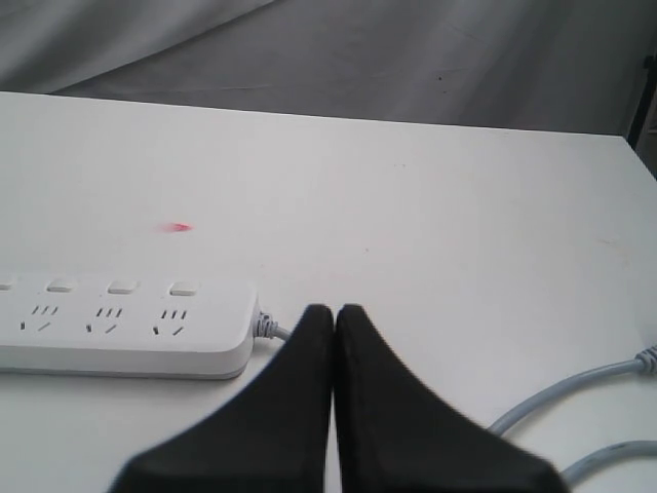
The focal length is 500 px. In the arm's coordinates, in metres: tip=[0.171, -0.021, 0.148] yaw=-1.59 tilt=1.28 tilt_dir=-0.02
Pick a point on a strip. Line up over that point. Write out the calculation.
Strip: at (123, 324)
Spot straight below the gripper: below the image
Error right in the image ≈ -0.126 m
Error up in the image ≈ 0.143 m
Image right, in the arm's axes = (cos(yaw), sin(yaw)) = (cos(-1.59), sin(-1.59)) = (-0.019, -1.000)
Image up, in the arm's axes = (-sin(yaw), cos(yaw)) = (1.000, -0.019)
Move = error right · image right + error up · image up = -0.126 · (-0.019, -1.000) + 0.143 · (1.000, -0.019) = (0.145, 0.123) m
Goal = tip + move = (0.171, -0.021) + (0.145, 0.123) = (0.316, 0.102) m
Distance to move = √(0.145² + 0.123²) = 0.190 m
Lined up to begin with (within 0.02 m)? 0.190 ≥ 0.02, so no
